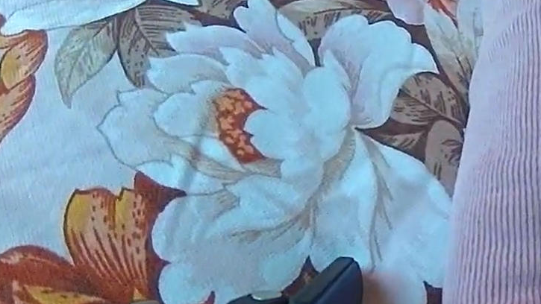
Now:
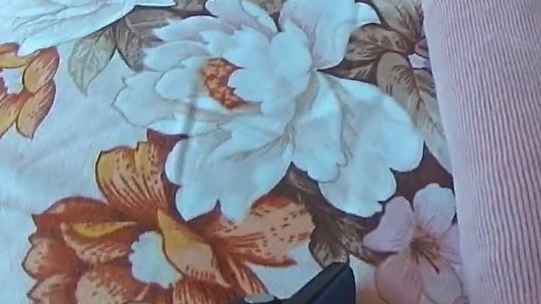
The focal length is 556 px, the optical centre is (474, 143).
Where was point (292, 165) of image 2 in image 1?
[308, 263]
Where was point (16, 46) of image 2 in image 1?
[1, 19]
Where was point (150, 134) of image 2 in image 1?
[138, 180]
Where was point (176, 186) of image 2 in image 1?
[162, 262]
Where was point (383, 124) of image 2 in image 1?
[424, 216]
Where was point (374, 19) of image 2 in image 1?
[430, 67]
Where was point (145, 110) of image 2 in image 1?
[137, 143]
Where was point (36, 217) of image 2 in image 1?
out of view
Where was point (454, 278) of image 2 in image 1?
out of view
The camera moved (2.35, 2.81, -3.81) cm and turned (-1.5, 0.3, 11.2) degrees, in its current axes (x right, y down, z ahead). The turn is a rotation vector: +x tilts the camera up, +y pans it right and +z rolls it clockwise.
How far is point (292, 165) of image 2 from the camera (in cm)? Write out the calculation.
In image 1: (308, 263)
Lens distortion: too large to triangulate
Depth by eye ≈ 18.7 cm
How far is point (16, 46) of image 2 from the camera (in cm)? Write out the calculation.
In image 1: (1, 19)
Lens distortion: too large to triangulate
Depth by eye ≈ 17.6 cm
